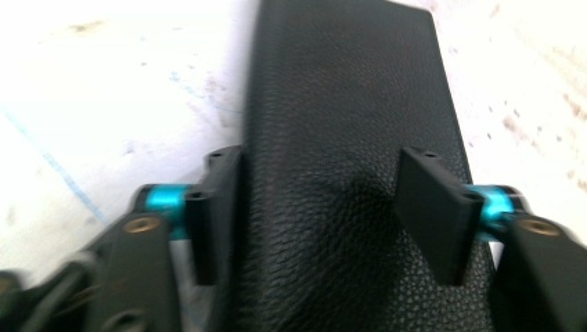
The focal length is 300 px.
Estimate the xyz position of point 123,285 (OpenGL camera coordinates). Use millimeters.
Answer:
(-28, -19, -48)

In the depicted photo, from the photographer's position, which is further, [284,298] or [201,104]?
[201,104]

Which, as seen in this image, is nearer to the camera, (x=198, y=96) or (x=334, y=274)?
(x=334, y=274)

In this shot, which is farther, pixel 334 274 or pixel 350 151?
pixel 350 151

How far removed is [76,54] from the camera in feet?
0.382

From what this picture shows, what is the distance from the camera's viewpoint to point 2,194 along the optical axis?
0.088 metres

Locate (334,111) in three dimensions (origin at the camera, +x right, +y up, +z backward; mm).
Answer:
(17, 22, -122)

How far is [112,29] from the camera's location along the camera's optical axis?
0.127m

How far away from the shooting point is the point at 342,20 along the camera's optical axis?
16.2cm

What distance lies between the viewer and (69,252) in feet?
0.281

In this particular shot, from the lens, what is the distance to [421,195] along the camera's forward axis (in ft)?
0.285

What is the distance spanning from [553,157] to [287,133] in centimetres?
16.7

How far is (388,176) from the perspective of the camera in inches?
4.36

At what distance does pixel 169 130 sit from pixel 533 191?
0.178 metres

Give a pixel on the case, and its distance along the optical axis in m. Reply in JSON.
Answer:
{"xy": [346, 83], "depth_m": 0.135}

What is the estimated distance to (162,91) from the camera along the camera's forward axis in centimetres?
12.0

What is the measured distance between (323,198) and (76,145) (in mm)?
84

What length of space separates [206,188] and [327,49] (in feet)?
0.336
